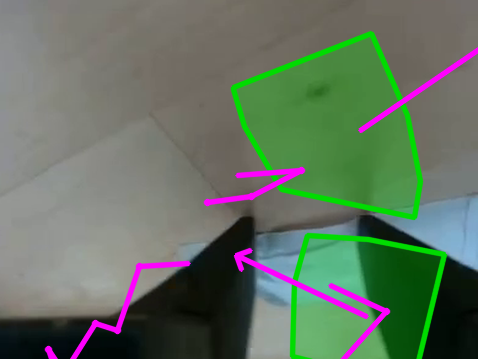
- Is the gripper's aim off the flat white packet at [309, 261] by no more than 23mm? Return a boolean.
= true
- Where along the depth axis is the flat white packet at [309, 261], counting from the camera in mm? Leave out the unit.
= 114
